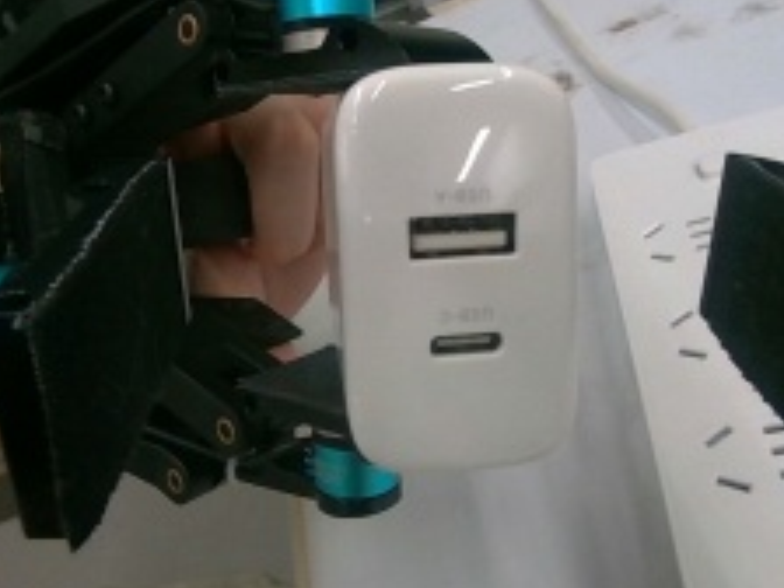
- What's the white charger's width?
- Just about 29 millimeters.
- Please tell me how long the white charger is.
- Roughly 49 millimeters at its longest.
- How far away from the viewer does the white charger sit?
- The camera is 90 millimeters from the white charger.
